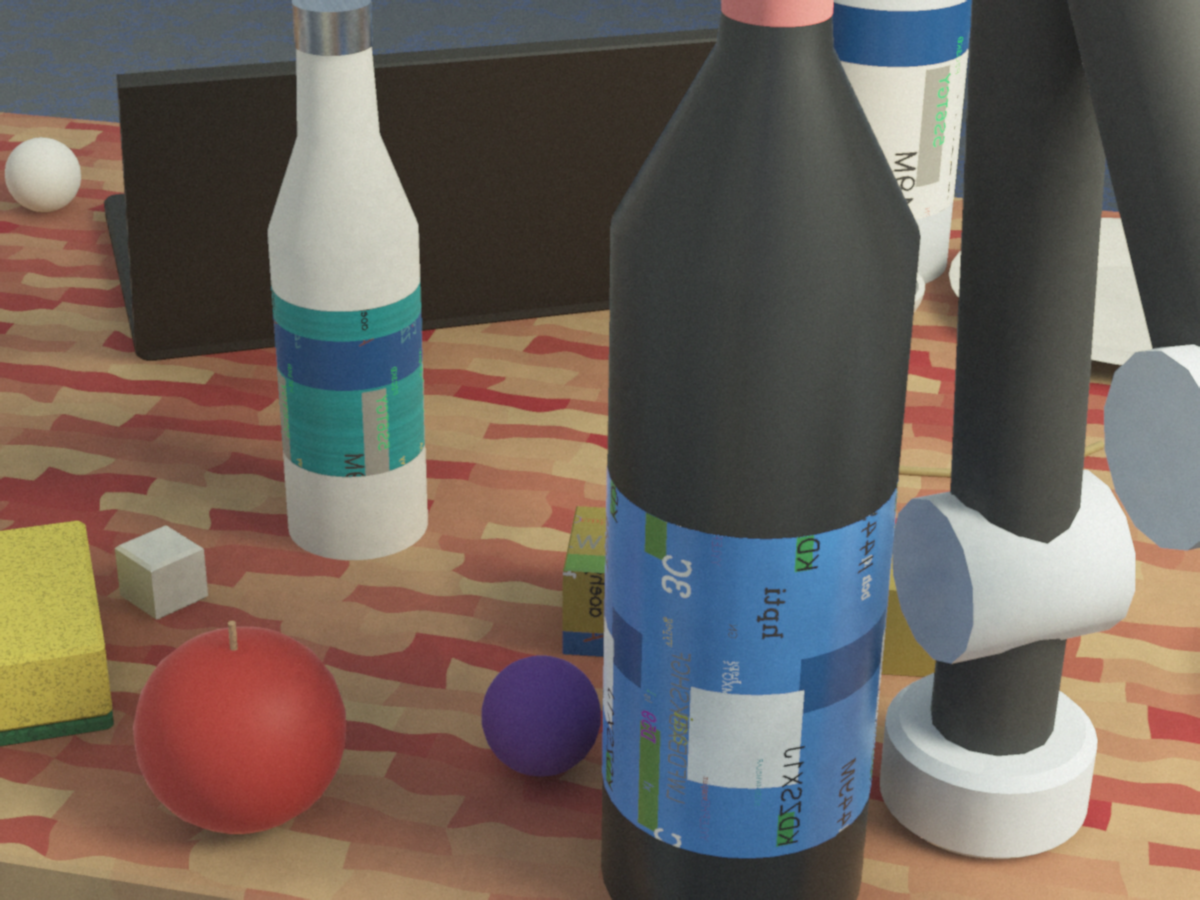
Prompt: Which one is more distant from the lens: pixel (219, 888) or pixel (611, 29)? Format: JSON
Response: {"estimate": "pixel (611, 29)"}

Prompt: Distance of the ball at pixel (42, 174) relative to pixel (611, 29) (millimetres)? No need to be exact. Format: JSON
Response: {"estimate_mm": 3392}

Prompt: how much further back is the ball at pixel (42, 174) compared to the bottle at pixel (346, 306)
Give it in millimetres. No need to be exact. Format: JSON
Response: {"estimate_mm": 366}

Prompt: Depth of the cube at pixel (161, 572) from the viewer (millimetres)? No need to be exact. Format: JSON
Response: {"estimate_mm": 818}

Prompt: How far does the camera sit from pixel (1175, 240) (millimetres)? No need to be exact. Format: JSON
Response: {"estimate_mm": 551}

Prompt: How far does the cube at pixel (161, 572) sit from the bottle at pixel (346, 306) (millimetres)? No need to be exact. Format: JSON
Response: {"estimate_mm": 129}

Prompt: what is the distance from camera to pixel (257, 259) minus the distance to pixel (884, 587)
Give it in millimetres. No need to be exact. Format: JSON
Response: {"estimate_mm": 365}

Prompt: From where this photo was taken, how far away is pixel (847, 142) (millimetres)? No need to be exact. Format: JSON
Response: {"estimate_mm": 555}

